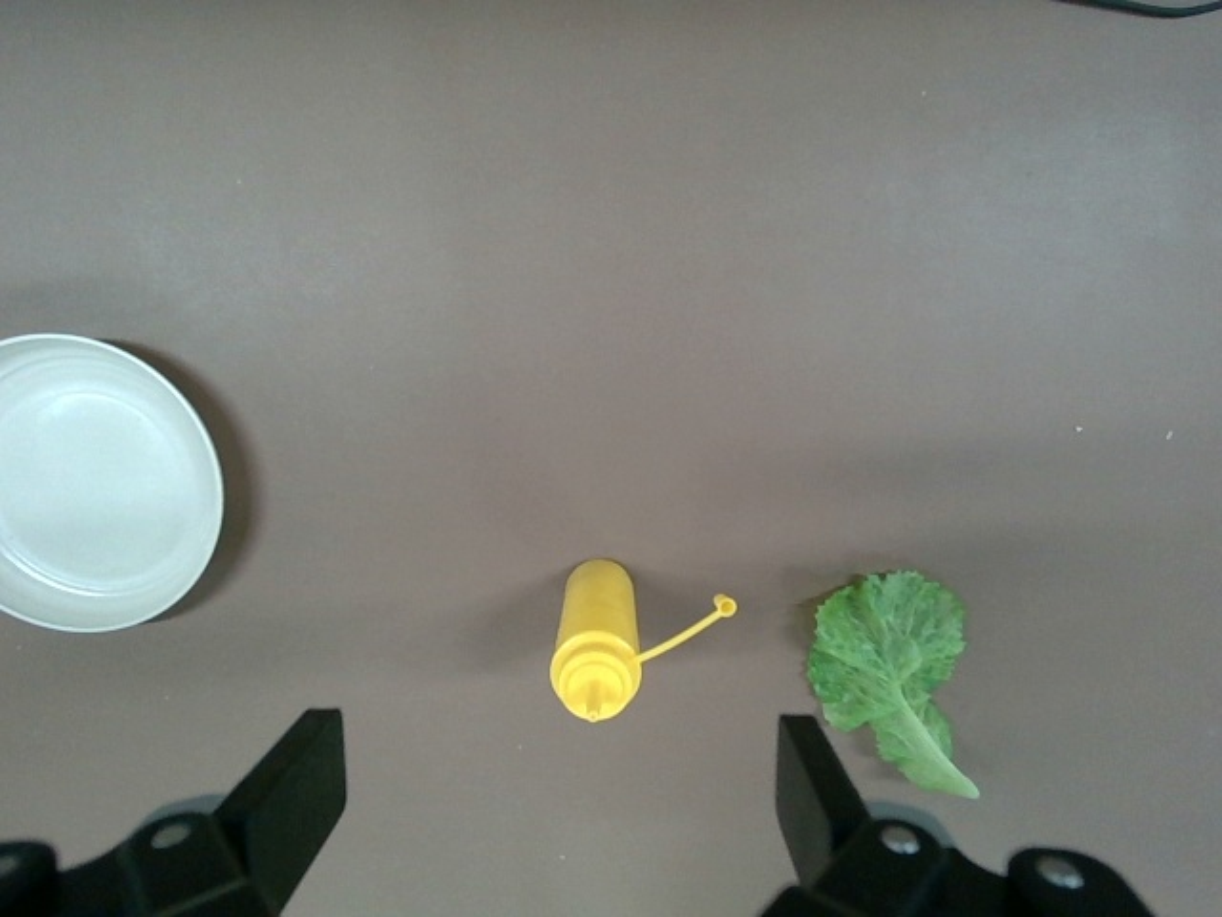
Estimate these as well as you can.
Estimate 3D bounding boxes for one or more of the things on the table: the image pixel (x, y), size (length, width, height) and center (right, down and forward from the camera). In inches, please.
- yellow squeeze bottle: [596, 663], [4.0, 1.6, 6.1], [0.8, 3.7, 17.5] in

